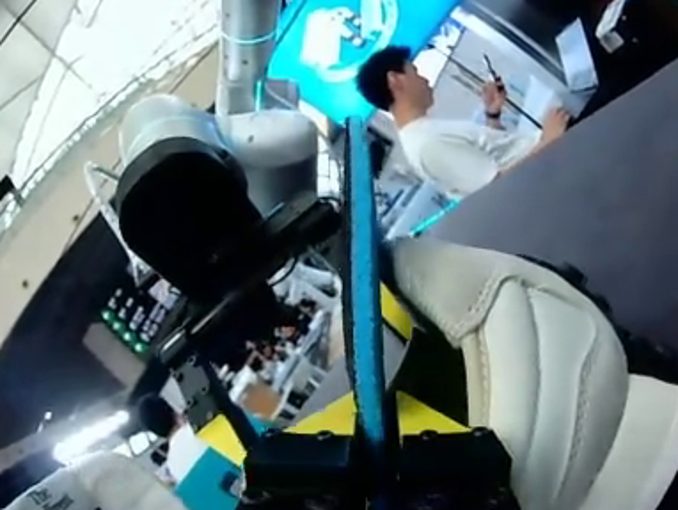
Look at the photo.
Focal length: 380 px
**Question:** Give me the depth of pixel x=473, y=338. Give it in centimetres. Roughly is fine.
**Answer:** 10 cm

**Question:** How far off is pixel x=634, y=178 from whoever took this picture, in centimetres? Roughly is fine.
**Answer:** 21 cm

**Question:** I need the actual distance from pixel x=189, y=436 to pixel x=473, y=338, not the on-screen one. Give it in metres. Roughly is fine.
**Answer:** 1.64 m

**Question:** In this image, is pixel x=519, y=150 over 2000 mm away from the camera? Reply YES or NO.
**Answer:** NO

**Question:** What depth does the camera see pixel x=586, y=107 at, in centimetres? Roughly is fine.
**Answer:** 91 cm

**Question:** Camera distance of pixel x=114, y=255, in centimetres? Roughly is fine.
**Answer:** 589 cm

